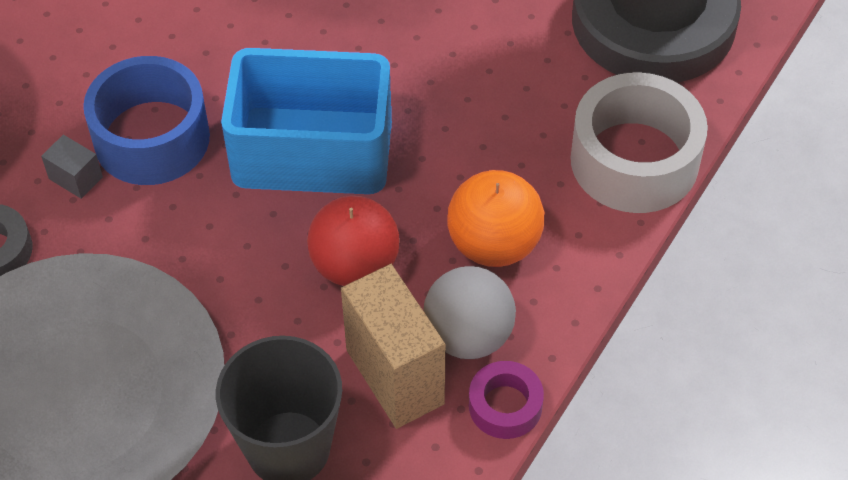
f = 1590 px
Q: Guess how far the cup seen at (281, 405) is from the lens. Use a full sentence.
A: From the lens, the cup seen at (281, 405) is about 1126 mm away.
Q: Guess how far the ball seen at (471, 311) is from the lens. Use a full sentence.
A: From the lens, the ball seen at (471, 311) is about 1111 mm away.
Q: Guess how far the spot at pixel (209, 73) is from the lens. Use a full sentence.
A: From the lens, the spot at pixel (209, 73) is about 1315 mm away.
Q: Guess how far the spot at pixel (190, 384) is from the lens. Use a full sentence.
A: From the lens, the spot at pixel (190, 384) is about 1137 mm away.
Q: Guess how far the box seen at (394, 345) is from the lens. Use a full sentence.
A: From the lens, the box seen at (394, 345) is about 1067 mm away.
